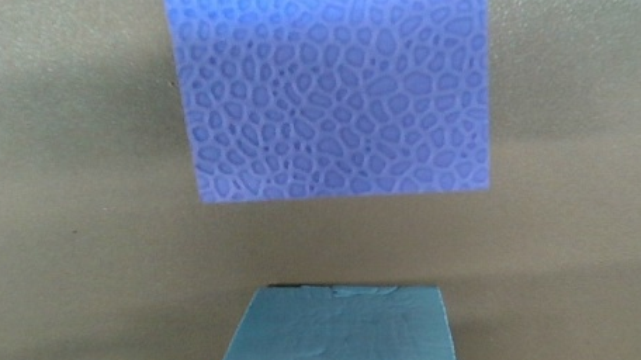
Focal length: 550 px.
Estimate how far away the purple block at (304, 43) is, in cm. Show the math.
True size ≈ 5.6 cm
Edge pixels: (173, 44), (486, 42)
Size in pixels = √((486 - 173)² + (44 - 42)²) = 313 px
Distance from the camera = focal length × true size / size in pixels = 550 × 5.6 / 313 = 9.8 cm
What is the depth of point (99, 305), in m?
0.186
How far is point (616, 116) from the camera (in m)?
0.155
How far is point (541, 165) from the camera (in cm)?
16.1
